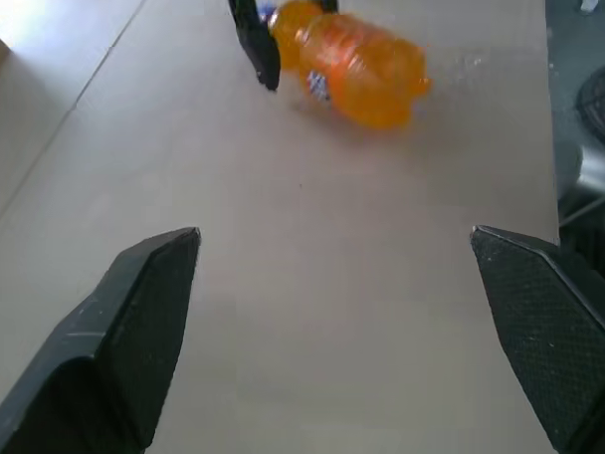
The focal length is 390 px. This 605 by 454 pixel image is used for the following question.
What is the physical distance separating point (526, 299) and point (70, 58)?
0.443 meters

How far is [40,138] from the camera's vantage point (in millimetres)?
328

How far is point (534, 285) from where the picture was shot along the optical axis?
0.076 m

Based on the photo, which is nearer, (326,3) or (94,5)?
(326,3)

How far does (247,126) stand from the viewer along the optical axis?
1.006 feet

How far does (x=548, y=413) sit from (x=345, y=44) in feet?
0.811

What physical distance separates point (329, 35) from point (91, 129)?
212 millimetres

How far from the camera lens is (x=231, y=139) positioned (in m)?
0.302

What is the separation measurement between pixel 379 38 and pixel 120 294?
25.1 cm

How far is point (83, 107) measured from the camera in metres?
0.342

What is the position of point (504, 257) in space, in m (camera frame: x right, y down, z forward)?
(0.046, 0.007, 0.088)

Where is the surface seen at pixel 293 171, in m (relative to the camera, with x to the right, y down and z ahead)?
(-0.007, -0.039, 0.281)

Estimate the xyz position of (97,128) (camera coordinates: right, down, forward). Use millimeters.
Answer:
(-174, -83, 327)

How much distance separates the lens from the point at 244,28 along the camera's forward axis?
274 mm

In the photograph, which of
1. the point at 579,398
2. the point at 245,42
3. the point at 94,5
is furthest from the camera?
the point at 94,5

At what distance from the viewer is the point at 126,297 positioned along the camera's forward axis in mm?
64

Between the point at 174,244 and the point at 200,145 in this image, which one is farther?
the point at 200,145

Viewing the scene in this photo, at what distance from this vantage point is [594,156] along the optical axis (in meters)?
0.425

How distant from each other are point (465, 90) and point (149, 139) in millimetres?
251

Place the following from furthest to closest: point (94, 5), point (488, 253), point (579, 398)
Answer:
point (94, 5), point (488, 253), point (579, 398)

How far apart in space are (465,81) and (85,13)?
1.293ft

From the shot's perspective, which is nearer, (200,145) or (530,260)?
(530,260)

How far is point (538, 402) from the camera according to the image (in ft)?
0.248
